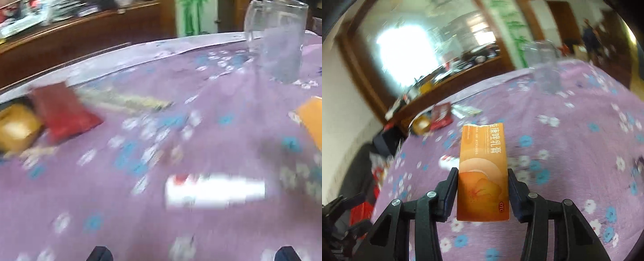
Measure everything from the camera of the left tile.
please estimate depth for the spot at pixel (285, 2)
Measure in cm. Answer in JSON.
Answer:
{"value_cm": 39.3}
State how much farther from the camera the spot at pixel (136, 23) is than the spot at pixel (252, 127). Measure in cm. Answer in JSON.
Answer:
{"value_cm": 38.0}
How far apart are the spot at pixel (228, 121) and the spot at pixel (285, 2) in real space, point to point, in cm? Answer in JSON.
Answer:
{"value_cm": 24.0}
What's the length of the vector from the spot at pixel (303, 86) to the spot at pixel (0, 100), in cm? Answer in JSON.
Answer:
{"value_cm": 55.0}
Quick one: depth of the spot at pixel (0, 100), in cm? Answer in JSON.
Answer:
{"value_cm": 44.4}
dist the spot at pixel (136, 23) to the spot at pixel (239, 244), in cm? Answer in JSON.
Answer:
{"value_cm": 67.3}
